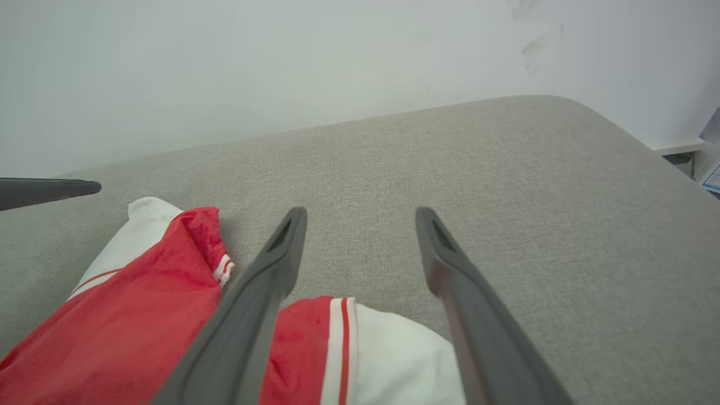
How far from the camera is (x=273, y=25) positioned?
48.6 cm

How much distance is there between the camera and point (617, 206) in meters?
0.23

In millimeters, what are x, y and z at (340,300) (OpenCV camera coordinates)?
(-12, 66, 179)

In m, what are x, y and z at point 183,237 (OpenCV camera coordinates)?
(-0.149, 0.032, 0.230)

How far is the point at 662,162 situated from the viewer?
0.27 metres

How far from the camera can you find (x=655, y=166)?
10.46 inches

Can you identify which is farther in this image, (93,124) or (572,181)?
(93,124)

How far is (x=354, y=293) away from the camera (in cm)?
20.7

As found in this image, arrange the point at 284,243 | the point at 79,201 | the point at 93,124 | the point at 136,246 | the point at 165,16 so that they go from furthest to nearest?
the point at 93,124, the point at 165,16, the point at 79,201, the point at 136,246, the point at 284,243

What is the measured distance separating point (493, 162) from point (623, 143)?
0.523 ft

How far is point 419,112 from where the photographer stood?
431mm

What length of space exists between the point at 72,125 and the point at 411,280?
2.710 ft

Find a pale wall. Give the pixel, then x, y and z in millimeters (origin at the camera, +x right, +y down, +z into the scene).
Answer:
(280, 67), at (-152, -257, 533)

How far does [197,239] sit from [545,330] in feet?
0.90

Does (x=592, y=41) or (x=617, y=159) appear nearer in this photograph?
(x=617, y=159)

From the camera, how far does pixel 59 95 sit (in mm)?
549

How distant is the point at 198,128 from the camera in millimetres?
608

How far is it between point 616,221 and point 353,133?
308 millimetres
